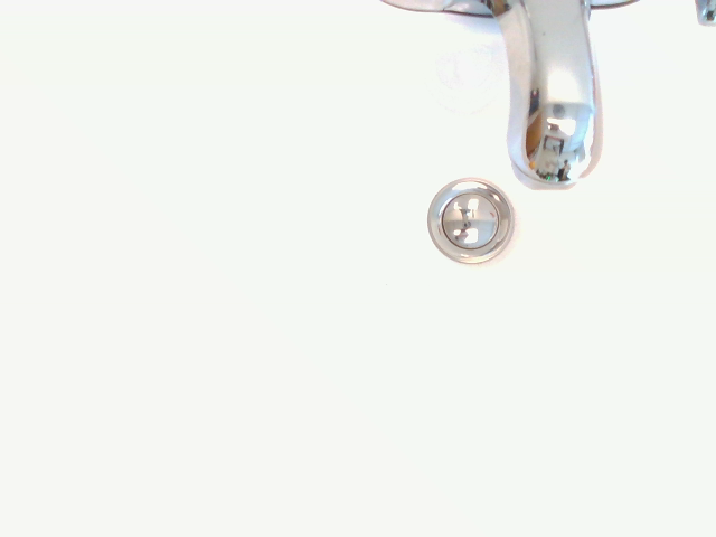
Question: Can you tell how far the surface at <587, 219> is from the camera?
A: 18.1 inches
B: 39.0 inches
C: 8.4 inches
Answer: A

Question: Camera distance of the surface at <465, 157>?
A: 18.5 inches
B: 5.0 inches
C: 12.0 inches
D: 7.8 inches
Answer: A

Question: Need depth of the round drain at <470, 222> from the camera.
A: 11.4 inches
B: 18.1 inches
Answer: B

